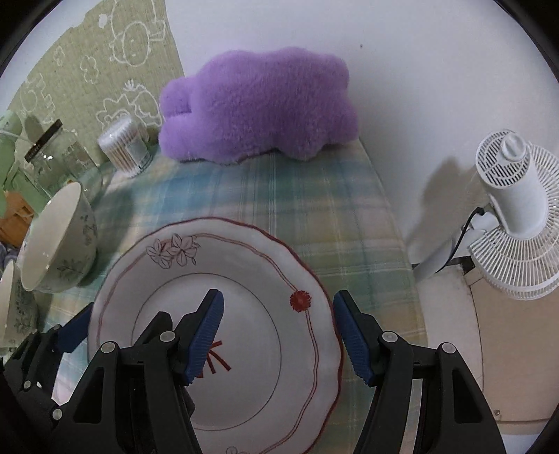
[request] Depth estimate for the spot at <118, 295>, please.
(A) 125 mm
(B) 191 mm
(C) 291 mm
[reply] (A) 125 mm
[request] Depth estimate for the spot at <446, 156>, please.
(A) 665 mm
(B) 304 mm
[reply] (B) 304 mm
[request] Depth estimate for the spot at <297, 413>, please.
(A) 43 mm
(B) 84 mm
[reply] (B) 84 mm
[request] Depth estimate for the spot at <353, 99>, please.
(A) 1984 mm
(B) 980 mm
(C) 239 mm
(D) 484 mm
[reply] (C) 239 mm
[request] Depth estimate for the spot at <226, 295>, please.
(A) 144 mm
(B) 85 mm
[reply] (A) 144 mm
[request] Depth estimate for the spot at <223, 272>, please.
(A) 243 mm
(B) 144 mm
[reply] (B) 144 mm
